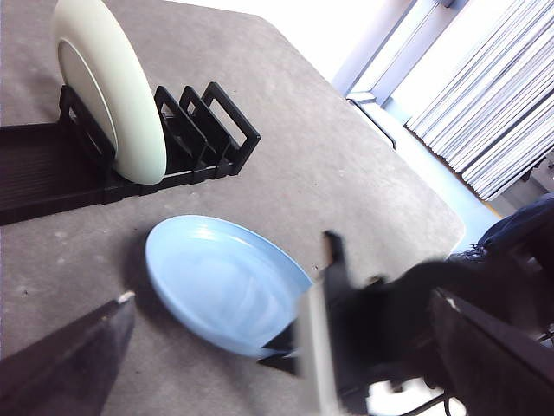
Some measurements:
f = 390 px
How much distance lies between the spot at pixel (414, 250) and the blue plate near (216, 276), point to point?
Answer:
Around 43.7 cm.
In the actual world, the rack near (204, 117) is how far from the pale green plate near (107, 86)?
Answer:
Around 26.2 cm.
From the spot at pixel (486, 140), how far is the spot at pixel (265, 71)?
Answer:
Around 303.7 cm.
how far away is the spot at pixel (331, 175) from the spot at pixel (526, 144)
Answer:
Around 311.2 cm.
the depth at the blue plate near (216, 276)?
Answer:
Around 44.6 cm.
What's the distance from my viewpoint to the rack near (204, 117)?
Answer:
Around 59.5 cm.
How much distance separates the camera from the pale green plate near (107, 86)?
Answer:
Around 33.7 cm.
